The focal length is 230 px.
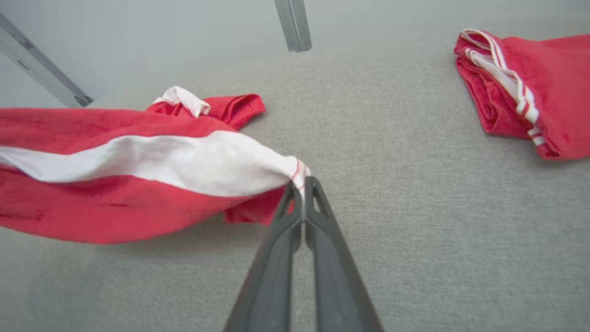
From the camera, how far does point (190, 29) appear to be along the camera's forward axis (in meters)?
0.702

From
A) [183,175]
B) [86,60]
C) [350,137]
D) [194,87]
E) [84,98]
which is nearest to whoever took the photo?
[183,175]

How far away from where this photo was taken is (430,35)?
0.341m

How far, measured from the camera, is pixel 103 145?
15.7 cm

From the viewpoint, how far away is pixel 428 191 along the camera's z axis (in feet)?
0.637

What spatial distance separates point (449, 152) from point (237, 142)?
0.639 ft

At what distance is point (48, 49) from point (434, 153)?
1.342 metres

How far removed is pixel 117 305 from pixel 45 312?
114mm

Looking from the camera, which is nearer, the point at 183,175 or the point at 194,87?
the point at 183,175

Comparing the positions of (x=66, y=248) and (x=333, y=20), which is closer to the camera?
(x=66, y=248)

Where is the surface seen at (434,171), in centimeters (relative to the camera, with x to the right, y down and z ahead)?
(12.5, 0.6, 20.3)

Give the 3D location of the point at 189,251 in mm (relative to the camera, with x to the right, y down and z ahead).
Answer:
(-102, 85, 220)

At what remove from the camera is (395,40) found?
35.4cm

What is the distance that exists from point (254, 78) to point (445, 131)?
28.7 cm

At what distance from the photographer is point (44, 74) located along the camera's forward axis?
0.843m

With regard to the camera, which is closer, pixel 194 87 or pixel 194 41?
pixel 194 87

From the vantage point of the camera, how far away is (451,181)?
194 millimetres

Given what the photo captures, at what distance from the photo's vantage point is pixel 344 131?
9.96 inches

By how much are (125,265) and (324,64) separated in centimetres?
36.3

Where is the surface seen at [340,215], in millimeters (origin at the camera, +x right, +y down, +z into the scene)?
(41, 44, 201)

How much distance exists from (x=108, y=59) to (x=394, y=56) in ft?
3.381

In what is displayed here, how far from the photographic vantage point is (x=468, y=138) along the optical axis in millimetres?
213

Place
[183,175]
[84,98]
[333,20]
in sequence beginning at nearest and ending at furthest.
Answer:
[183,175] < [333,20] < [84,98]
